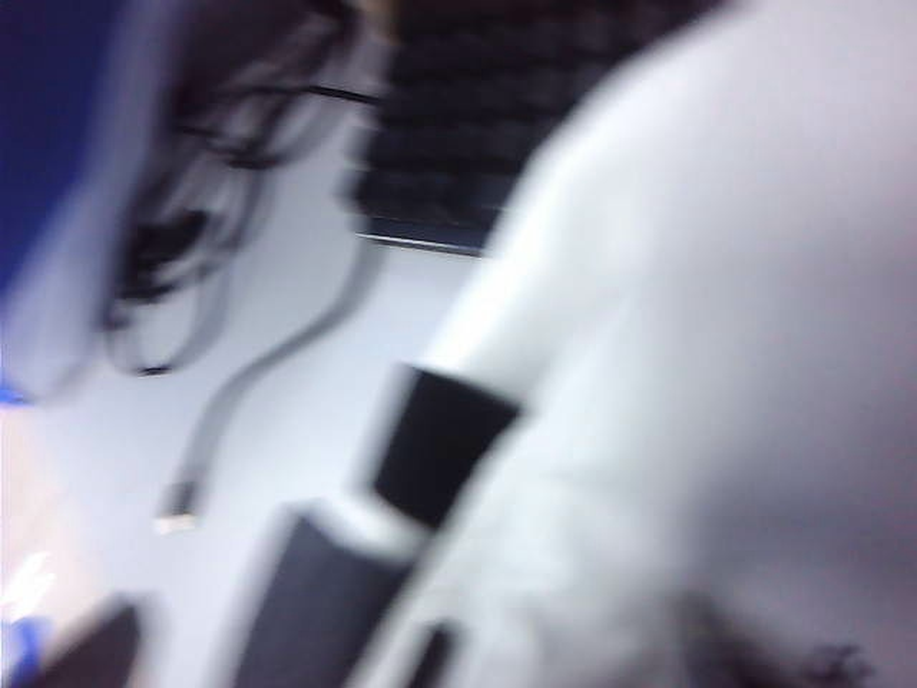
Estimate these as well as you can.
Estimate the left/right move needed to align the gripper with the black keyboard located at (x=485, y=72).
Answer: I'd say 1.2cm right.
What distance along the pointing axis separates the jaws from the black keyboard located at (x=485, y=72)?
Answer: About 21.5cm, forward only.
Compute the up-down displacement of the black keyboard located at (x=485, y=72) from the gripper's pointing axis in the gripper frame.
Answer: Approximately 3.7cm up.
